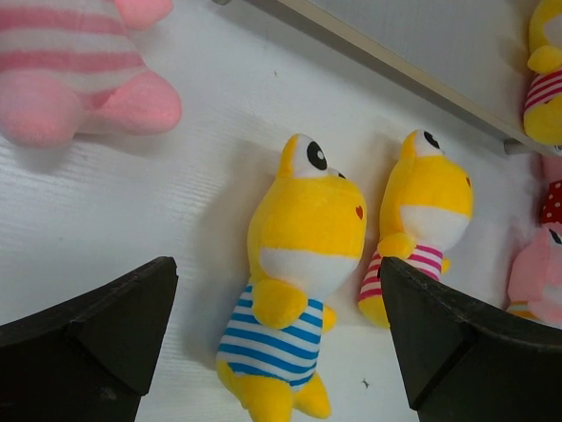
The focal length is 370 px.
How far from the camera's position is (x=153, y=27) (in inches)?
10.96

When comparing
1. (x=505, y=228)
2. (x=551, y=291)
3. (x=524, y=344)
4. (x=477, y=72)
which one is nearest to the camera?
(x=524, y=344)

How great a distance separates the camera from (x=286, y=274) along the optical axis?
0.250 metres

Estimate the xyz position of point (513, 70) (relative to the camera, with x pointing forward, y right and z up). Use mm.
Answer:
(421, 268, 161)

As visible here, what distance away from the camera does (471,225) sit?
48.9cm

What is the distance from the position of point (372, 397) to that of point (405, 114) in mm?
316

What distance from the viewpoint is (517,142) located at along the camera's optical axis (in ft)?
1.689

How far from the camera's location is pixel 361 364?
385mm

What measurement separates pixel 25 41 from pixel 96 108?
0.042 metres

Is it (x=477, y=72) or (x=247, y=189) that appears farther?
(x=477, y=72)

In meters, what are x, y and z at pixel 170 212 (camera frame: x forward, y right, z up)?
(0.284, -0.083, -0.002)

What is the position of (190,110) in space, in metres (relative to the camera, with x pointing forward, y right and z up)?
(0.292, -0.070, 0.077)

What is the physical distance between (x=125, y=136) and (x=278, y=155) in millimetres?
126

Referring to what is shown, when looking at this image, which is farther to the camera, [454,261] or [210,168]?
[454,261]

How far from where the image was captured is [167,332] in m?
0.281

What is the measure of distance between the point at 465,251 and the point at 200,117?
380 millimetres

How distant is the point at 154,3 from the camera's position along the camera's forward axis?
0.229m

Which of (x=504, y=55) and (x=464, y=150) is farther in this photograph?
(x=464, y=150)

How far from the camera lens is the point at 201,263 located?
296 mm

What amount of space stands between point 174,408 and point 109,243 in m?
0.137

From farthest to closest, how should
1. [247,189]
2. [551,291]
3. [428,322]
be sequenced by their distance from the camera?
[551,291], [247,189], [428,322]

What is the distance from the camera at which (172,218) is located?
285mm

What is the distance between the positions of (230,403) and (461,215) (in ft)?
0.873
